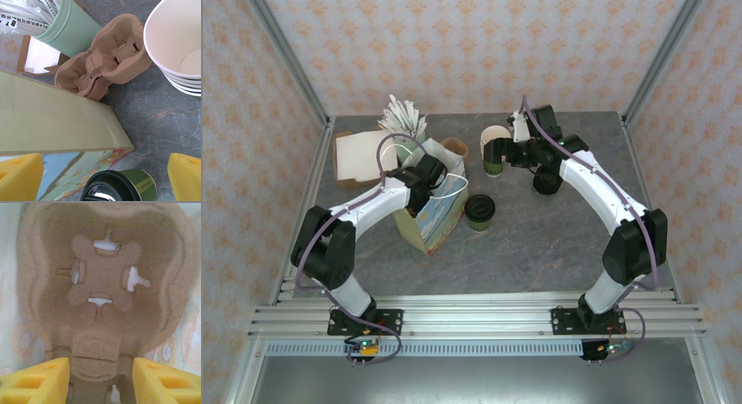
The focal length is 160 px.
1. what correction lines the end effector up with the takeout coffee at column 121, row 189? horizontal and vertical
(A) right by 2.0 cm, then up by 11.0 cm (B) left by 2.0 cm, then up by 11.0 cm (C) right by 2.0 cm, then down by 11.0 cm (D) left by 2.0 cm, then down by 11.0 cm
C
